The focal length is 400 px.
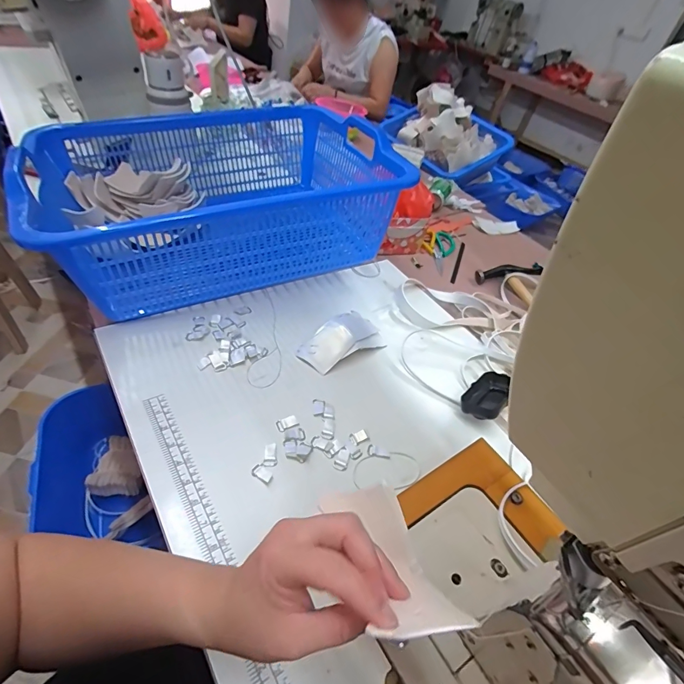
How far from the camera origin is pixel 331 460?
18.75 inches

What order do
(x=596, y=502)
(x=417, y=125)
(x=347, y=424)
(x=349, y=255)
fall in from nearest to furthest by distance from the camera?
(x=596, y=502)
(x=347, y=424)
(x=349, y=255)
(x=417, y=125)

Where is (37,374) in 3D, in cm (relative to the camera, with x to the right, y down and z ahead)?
(-99.2, 10.5, 130.3)

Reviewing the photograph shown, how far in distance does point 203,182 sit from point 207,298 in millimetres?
318

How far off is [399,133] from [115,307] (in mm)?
1382

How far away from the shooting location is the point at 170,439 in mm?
459

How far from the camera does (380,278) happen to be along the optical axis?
766 millimetres

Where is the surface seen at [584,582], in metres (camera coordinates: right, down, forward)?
(0.132, 0.131, 0.218)

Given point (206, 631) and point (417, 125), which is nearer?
point (206, 631)

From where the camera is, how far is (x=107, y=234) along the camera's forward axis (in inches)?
17.30

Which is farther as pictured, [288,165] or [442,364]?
[288,165]

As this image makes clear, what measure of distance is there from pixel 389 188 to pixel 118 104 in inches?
23.62

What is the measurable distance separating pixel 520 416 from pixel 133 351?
0.522 meters

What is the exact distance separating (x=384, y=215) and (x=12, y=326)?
1.407 metres

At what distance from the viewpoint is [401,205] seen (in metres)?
0.933

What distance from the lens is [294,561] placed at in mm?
227

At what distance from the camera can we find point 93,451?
1132 millimetres

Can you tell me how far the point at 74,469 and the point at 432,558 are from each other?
1098 mm

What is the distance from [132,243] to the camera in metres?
0.619

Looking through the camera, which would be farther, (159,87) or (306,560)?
(159,87)

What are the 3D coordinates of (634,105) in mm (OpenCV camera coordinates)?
(63, -51, 86)

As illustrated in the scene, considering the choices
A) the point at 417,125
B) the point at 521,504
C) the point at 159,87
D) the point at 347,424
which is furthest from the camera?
the point at 417,125

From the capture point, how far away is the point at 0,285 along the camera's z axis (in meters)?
1.423
